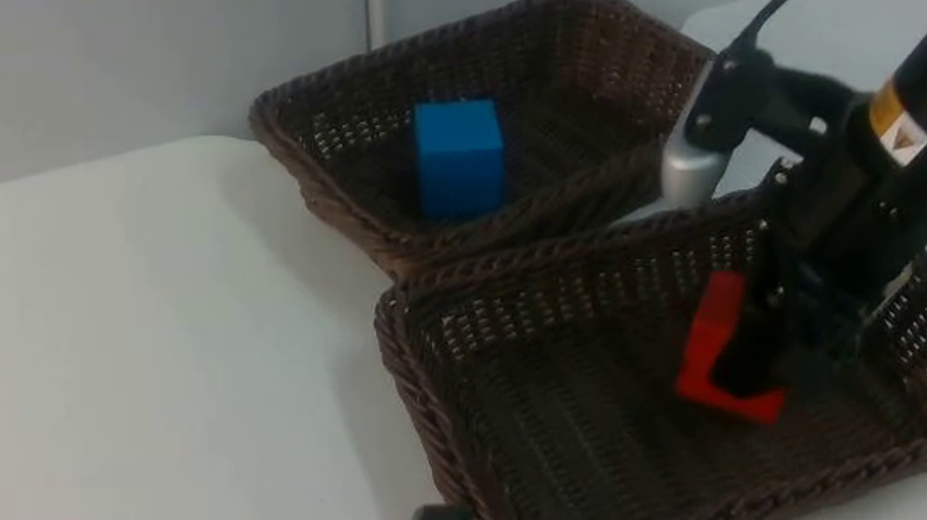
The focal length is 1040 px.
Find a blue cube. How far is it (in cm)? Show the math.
Pixel: (460, 139)
Opposite edges: (417, 162), (501, 157)
Apparent span = √((501 - 417)² + (162 - 157)²) = 84 px
True span ≈ 5.1 cm
Depth = focal length × true span / apparent span = 1040 × 5.1 / 84 = 63.1 cm
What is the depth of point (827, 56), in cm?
82.4
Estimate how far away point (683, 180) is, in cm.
41.8
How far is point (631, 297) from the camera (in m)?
0.584
